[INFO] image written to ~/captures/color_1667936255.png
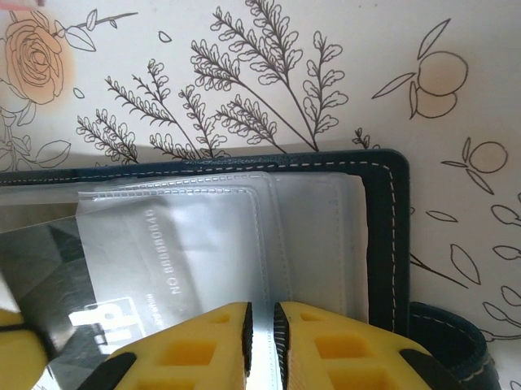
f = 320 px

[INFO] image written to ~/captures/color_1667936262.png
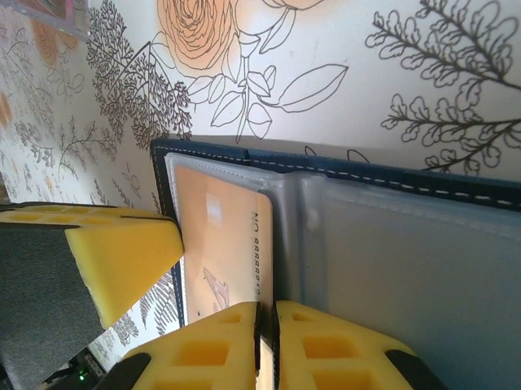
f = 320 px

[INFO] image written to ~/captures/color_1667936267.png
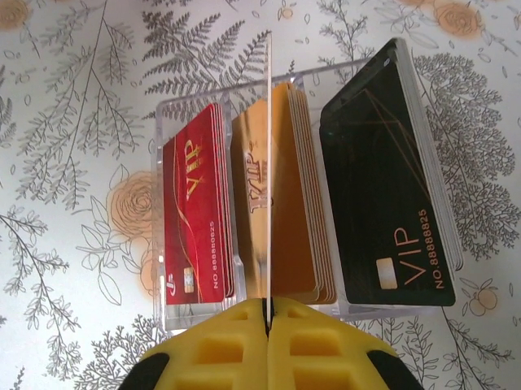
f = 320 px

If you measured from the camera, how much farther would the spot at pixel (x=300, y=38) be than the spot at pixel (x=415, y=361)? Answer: 2 in.
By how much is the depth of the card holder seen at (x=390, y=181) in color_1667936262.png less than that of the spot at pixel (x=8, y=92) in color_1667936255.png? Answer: 2 in.
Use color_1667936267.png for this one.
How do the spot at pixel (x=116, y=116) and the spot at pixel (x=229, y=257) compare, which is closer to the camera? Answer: The spot at pixel (x=229, y=257).
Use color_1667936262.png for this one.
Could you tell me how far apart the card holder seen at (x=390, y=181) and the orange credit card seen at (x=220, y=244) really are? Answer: 2 in.
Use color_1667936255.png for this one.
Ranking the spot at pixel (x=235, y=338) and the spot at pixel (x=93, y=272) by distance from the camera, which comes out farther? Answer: The spot at pixel (x=93, y=272).
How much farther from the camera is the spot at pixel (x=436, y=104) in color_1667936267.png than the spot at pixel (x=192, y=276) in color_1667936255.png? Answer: 4 in.
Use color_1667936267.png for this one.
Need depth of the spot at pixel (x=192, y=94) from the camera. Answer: 8 in.
